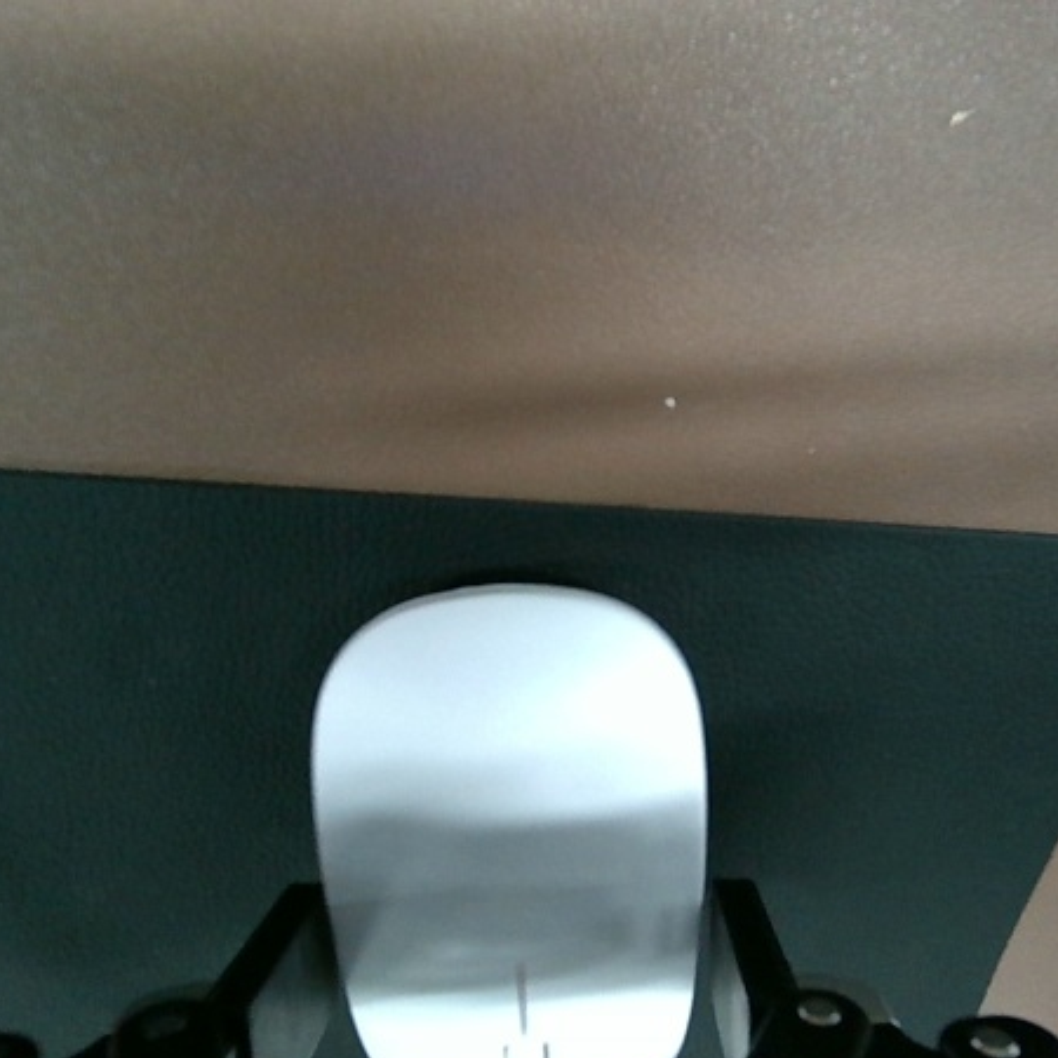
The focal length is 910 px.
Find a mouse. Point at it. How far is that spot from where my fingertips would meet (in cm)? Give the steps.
Where the fingertips would meet: pixel (523, 918), depth ≈ 16.4 cm
Mouse: pixel (513, 781), depth ≈ 13.3 cm
Ahead = object depth - fingertip depth = 13.3 - 16.4 = -3.1 cm
Right of the fingertips ≈ 0.1 cm
Down from the fingertips ≈ -3.2 cm
Straight-line distance = √(ahead² + right² + down²) = √((-3.1)² + 0.1² + (-3.2)²) = 4.5 cm
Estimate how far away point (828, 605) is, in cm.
14.4
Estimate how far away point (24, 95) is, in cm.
10.4
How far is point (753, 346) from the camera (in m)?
0.12
